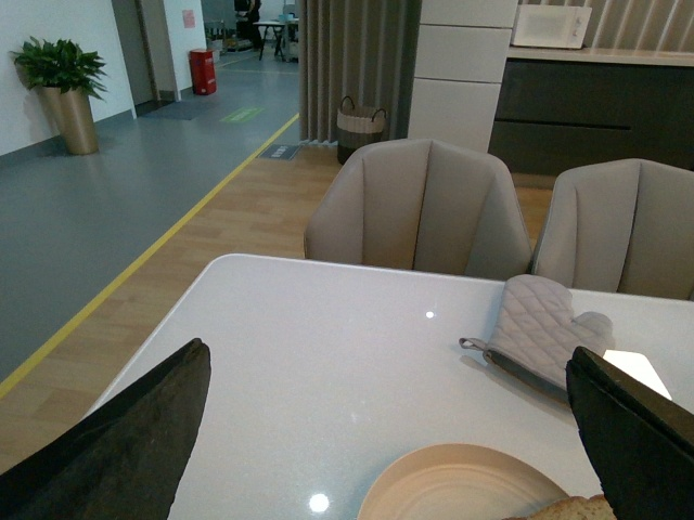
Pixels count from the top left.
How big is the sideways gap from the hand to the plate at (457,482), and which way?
The horizontal offset in the image from the tool tip to the plate at (457,482) is 103 millimetres to the right.

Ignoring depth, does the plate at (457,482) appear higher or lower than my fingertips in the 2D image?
The plate at (457,482) is lower in the 2D image.

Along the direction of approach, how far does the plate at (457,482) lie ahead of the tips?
The remaining forward travel before the fingers are even with the plate at (457,482) is 188 millimetres.

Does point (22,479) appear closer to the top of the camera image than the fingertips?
No.

